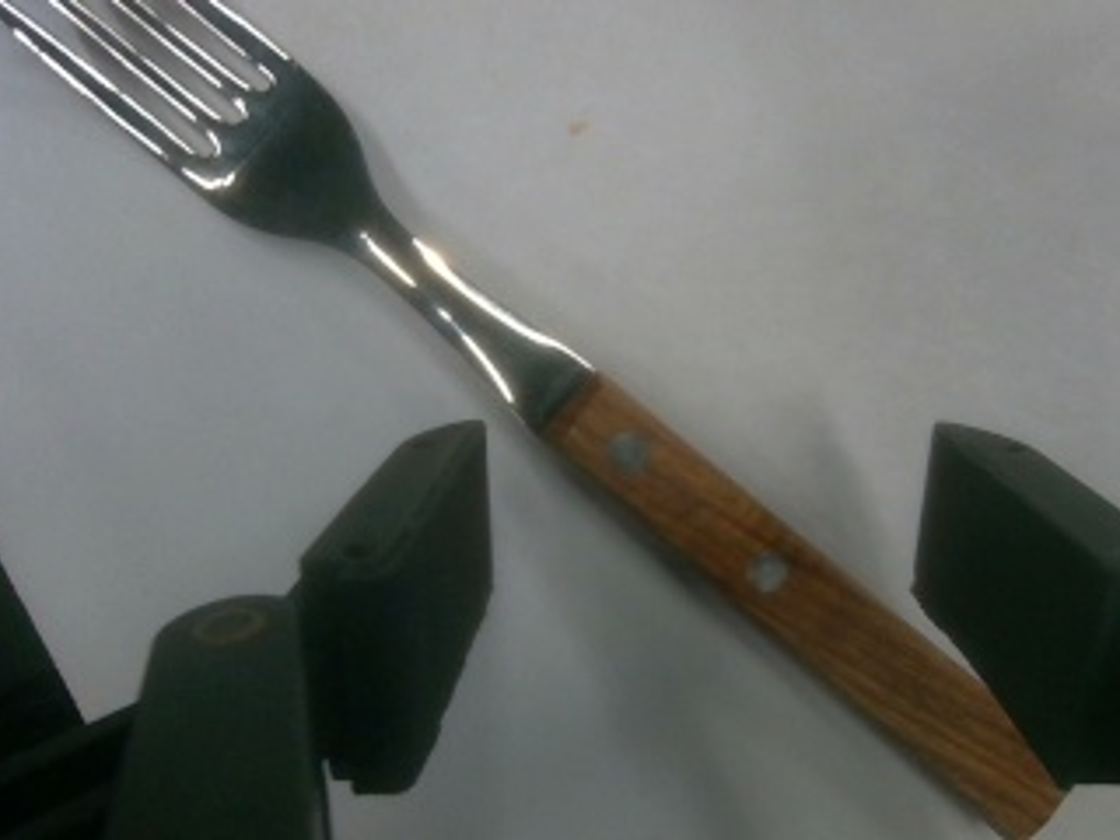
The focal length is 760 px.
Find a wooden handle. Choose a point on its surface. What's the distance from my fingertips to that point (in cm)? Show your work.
Where the fingertips would meet: pixel (695, 464), depth ≈ 11.2 cm
Wooden handle: pixel (841, 631), depth ≈ 12.0 cm
Forward = object depth − fingertip depth = 12.0 − 11.2 = 0.8 cm
Right of the fingertips ≈ 2.4 cm
Down from the fingertips ≈ 2.7 cm
Straight-line distance = √(forward² + right² + down²) = √(0.8² + 2.4² + 2.7²) = 3.7 cm
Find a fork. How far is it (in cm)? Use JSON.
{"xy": [257, 145], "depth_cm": 11.4}
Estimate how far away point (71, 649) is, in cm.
11.8
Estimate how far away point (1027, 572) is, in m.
0.074
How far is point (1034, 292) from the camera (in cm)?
12.6
